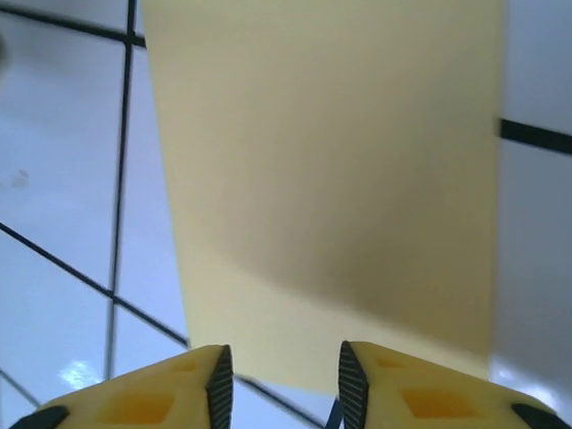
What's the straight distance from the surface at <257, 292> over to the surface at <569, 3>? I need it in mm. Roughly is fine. 103 mm
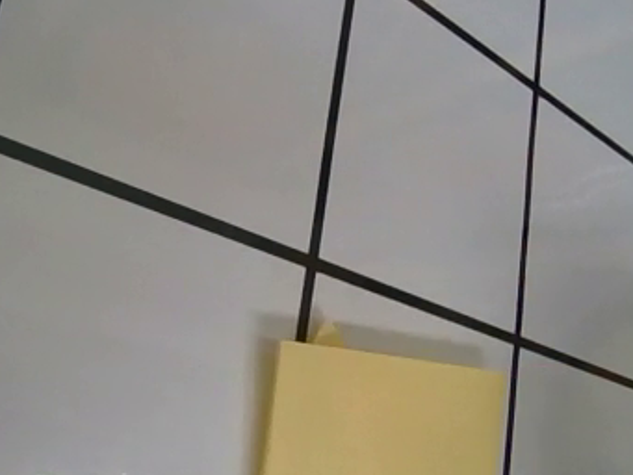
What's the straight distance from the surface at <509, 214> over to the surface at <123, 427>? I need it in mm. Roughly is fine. 169 mm
